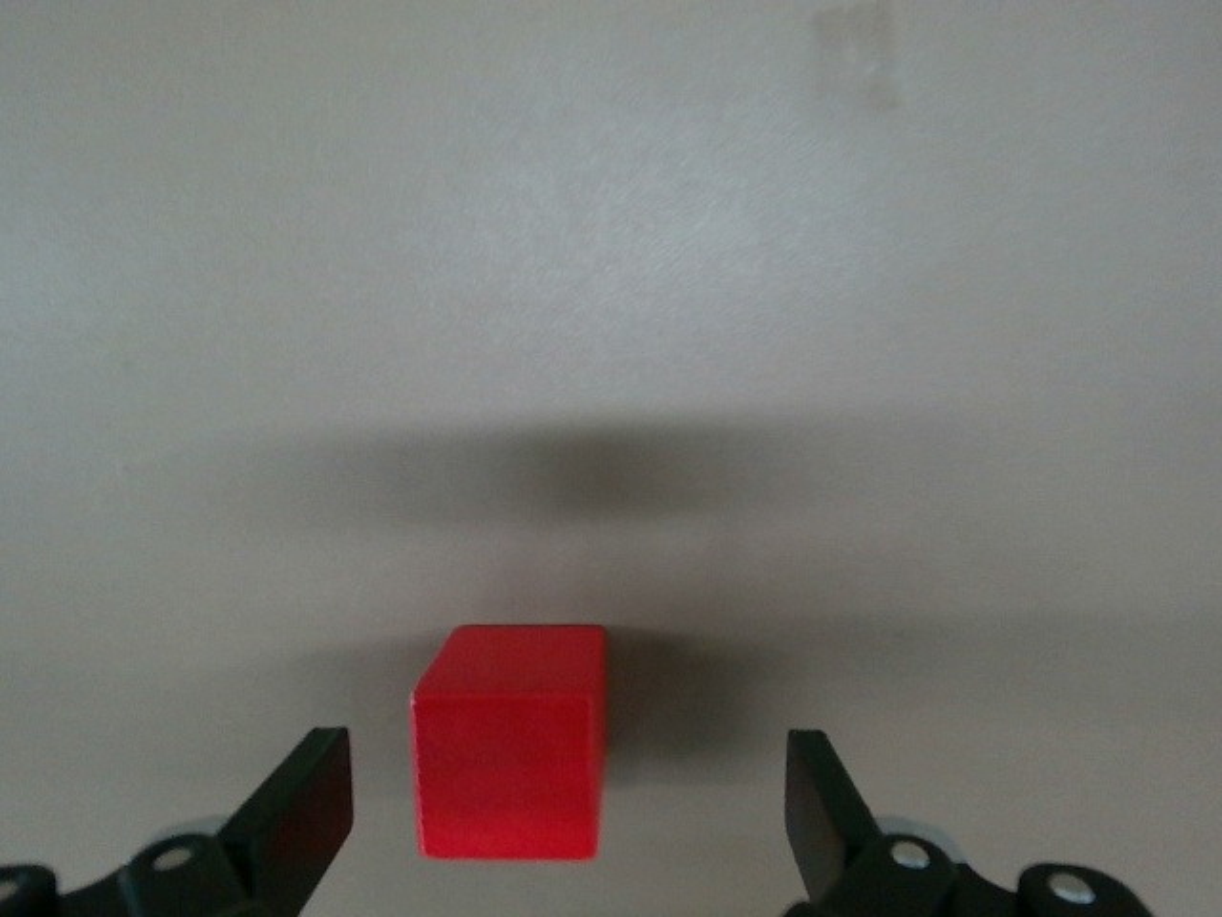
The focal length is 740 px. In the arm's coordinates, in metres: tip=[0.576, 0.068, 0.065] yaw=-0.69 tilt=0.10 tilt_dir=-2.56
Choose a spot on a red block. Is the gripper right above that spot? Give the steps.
Red block: at (510, 698)
Going straight down, the gripper lands at: (581, 682)
Offset right in the image ≈ -0.017 m
Offset up in the image ≈ -0.001 m
Image right, in the arm's axes = (cos(yaw), sin(yaw)) = (cos(-0.69), sin(-0.69)) = (0.771, -0.637)
Image up, in the arm's axes = (-sin(yaw), cos(yaw)) = (0.637, 0.771)
Move = offset right * image right + offset up * image up = -0.017 * (0.771, -0.637) + (-0.001) * (0.637, 0.771) = (-0.014, 0.010) m
Target = tip + move = (0.576, 0.068) + (-0.014, 0.010) = (0.562, 0.078) m
Distance to move = sqrt((-0.014)^2 + 0.010^2) = 0.017 m
Lined up (within 0.02 m)? 0.017 < 0.02, so yes
